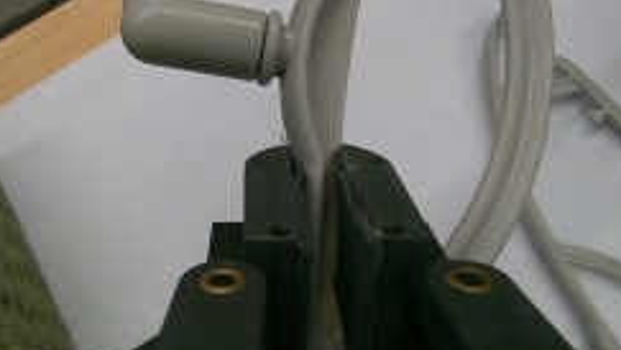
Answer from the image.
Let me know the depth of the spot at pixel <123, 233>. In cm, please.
It's 33.6 cm away.
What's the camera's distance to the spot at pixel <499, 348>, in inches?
Its depth is about 2.4 in.
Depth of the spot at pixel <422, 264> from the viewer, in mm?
The depth is 77 mm.
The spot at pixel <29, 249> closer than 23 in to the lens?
yes
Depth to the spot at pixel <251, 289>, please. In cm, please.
6.7 cm from the camera.
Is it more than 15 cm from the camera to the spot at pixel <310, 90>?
no
